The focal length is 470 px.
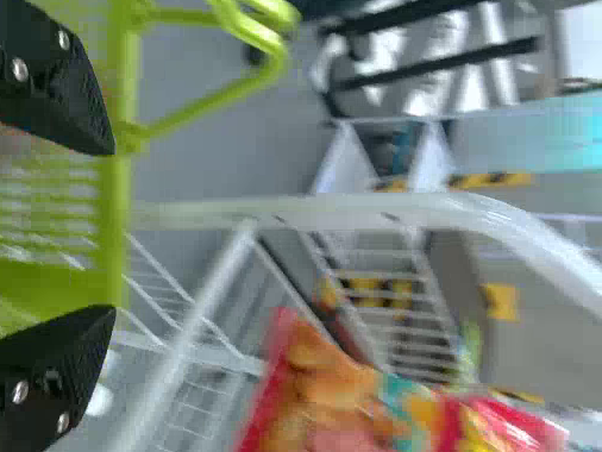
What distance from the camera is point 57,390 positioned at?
0.115 metres

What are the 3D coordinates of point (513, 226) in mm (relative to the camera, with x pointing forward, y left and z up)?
(237, -106, 0)

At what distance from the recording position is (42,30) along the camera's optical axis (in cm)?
12.2

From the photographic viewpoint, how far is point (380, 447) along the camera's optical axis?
0.956ft

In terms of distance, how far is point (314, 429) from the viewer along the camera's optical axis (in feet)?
0.959

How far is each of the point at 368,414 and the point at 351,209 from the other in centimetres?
13.4

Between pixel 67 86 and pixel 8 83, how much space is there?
0.070ft

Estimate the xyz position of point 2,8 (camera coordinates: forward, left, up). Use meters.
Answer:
(0.108, 0.071, 0.052)

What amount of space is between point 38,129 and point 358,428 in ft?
0.819

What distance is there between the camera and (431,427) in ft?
0.990

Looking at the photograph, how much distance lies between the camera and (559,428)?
1.154 ft

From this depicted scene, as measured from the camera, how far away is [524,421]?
0.334 m

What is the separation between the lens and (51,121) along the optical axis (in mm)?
139

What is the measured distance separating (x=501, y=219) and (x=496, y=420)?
16.4 centimetres

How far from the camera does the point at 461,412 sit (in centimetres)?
31.1

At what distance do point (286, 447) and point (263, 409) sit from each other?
0.033 meters

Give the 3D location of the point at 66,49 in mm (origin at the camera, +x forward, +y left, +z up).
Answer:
(133, 68, 51)
